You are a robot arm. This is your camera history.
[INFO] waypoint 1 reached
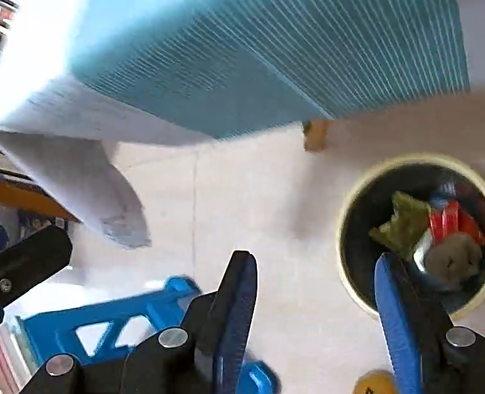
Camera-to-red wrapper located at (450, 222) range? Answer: 61.3 cm
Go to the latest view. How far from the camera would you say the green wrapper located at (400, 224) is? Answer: 63.1 cm
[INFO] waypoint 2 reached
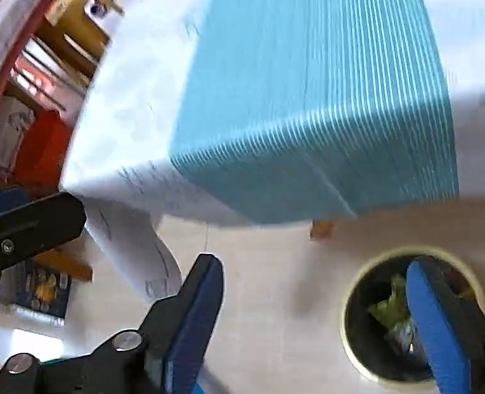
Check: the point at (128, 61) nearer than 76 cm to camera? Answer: yes
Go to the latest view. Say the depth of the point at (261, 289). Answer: 99.3 cm
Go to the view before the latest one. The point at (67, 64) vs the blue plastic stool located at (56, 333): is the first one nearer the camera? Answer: yes
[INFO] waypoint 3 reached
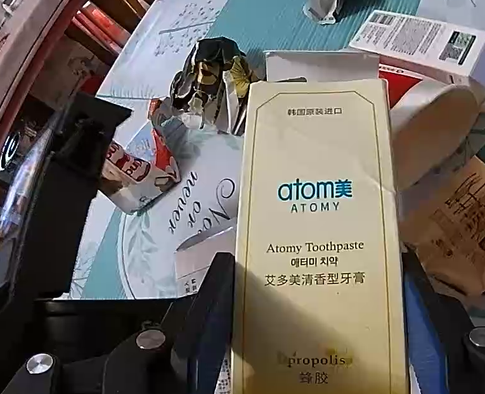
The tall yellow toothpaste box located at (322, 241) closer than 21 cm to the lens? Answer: yes
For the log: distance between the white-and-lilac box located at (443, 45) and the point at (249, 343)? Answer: 17.5 cm
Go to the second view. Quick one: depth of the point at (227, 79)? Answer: 33.3 cm
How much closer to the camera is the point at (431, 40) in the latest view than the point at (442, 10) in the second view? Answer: 6.4 cm
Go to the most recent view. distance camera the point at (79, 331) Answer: 10.8 cm
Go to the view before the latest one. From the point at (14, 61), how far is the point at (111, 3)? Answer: 89.8 cm
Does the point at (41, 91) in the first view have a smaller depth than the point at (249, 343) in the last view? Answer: no
